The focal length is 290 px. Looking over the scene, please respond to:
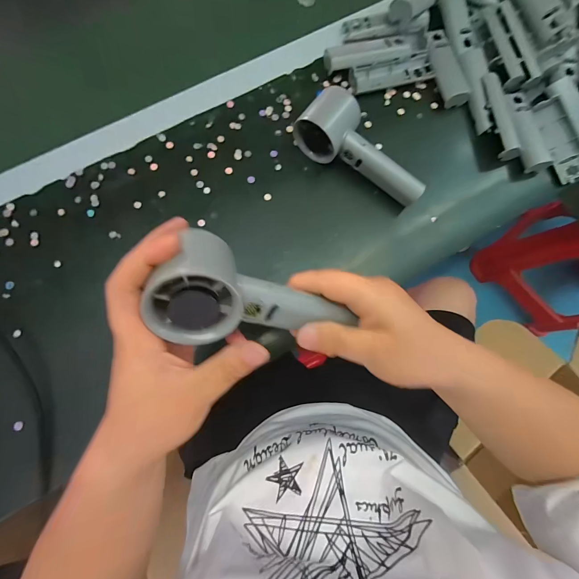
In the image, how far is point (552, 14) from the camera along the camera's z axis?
34.2 centimetres

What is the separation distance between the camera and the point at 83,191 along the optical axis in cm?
33.1

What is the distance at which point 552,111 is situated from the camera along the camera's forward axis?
1.183ft

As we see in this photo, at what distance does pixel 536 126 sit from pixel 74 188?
567 mm

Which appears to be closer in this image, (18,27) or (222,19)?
(18,27)

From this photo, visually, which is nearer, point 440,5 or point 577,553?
point 577,553

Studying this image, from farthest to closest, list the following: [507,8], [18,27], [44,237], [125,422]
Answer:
1. [18,27]
2. [507,8]
3. [44,237]
4. [125,422]

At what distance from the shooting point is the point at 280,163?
1.131ft

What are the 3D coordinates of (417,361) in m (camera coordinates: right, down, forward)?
(0.098, 0.055, 0.219)

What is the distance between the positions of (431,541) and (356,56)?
1.627 feet

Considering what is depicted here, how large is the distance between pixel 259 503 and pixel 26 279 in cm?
34.9

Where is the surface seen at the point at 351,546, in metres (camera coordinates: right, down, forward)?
(0.055, 0.225, 0.251)

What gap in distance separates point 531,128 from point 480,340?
0.550 m

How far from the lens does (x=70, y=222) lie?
12.85 inches

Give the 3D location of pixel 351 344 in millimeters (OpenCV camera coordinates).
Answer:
(44, 39, 203)

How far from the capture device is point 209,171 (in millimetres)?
341

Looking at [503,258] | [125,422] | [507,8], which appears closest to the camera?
[125,422]

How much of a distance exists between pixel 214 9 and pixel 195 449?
91.0 cm

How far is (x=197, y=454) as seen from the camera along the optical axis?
467 mm

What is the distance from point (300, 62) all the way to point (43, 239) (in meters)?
0.379

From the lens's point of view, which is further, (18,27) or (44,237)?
(18,27)

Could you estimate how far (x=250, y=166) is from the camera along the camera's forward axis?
34.4 centimetres

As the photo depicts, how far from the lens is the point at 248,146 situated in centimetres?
34.8
